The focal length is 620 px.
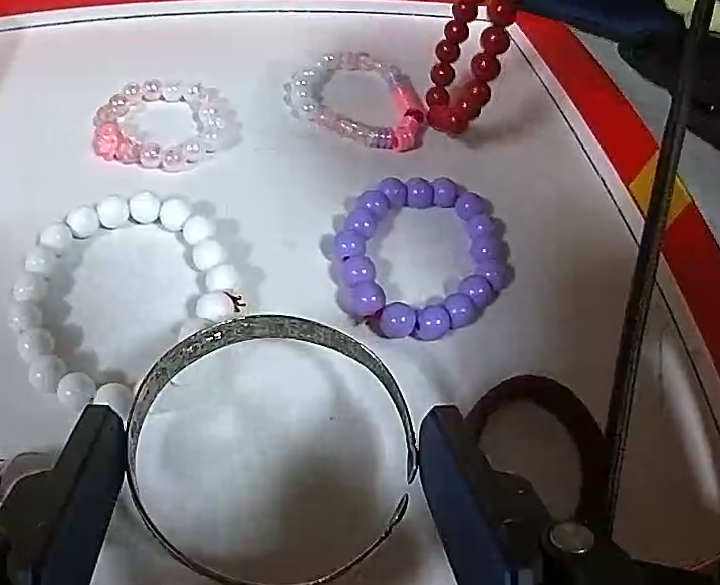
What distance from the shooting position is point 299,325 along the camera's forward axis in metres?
0.153

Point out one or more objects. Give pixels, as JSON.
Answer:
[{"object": "purple bead bracelet", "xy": [417, 259]}, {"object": "dark red ring", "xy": [543, 435]}, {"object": "white bead bracelet", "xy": [114, 295]}, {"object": "clear-and-pink bracelet", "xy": [344, 97]}, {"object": "silver bangle", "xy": [272, 454]}, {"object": "dark red bead bracelet", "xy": [471, 52]}]

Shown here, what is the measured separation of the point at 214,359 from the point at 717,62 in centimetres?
16.0

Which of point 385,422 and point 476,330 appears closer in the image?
point 385,422

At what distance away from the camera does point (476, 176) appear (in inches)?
8.29

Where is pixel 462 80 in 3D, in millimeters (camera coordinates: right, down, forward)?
(43, -85, 238)

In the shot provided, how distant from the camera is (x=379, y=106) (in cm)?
22.2

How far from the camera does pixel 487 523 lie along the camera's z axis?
0.278ft

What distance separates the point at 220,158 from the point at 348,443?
102 millimetres

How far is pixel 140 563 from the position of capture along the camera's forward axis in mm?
120

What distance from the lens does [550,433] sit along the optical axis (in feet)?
0.516

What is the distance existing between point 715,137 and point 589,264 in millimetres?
61

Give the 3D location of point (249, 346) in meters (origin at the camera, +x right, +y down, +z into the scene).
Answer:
(-0.028, 0.014, 0.155)

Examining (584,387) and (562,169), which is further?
(562,169)

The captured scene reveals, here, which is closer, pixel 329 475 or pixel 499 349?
pixel 329 475

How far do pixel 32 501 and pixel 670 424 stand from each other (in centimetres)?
17.0

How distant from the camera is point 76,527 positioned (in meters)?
0.082

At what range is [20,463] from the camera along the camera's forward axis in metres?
0.125
